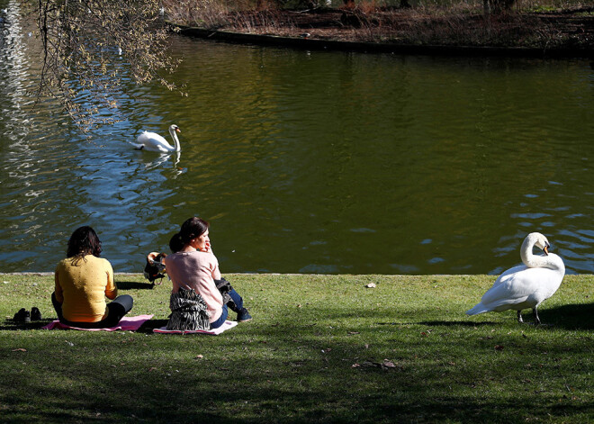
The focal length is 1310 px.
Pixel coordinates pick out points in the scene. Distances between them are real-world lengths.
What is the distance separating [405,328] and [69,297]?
3.78m

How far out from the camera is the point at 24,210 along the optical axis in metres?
30.7

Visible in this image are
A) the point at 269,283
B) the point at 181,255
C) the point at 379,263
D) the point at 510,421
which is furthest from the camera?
the point at 379,263

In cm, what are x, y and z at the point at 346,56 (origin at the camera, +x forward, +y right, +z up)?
(7100, 270, 842)

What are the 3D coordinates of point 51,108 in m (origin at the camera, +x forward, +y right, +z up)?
(50.16, -9.37, 3.95)

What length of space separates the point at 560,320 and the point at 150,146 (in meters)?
25.0

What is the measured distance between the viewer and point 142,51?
2564cm

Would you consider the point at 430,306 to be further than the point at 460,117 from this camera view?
No

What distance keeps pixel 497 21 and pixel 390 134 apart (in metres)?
33.9

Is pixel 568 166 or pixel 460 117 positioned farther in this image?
pixel 460 117

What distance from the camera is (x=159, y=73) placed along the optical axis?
2498 inches

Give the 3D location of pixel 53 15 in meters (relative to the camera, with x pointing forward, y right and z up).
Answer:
(23.91, -4.43, 3.57)

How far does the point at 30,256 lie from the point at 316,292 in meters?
8.09

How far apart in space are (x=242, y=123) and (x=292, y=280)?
23.6 metres

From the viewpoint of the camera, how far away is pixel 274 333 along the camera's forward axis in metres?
14.7

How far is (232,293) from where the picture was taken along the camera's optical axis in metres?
15.5

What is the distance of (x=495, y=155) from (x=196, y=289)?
23.5m

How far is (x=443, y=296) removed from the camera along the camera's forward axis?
19.5 meters

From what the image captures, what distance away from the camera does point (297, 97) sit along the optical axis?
5203 cm

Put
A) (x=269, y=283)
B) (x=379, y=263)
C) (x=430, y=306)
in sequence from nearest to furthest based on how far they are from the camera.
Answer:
(x=430, y=306) → (x=269, y=283) → (x=379, y=263)

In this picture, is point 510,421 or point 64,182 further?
point 64,182

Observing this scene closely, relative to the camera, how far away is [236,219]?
29.4 meters

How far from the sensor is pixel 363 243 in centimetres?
2667
